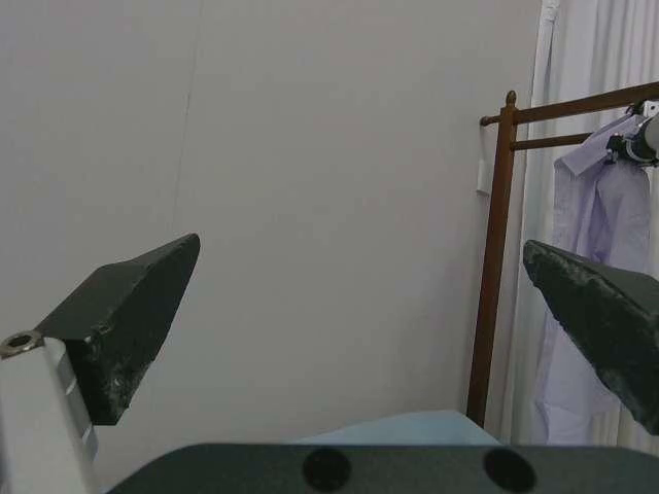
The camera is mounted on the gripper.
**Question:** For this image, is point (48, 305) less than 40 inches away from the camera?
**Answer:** Yep.

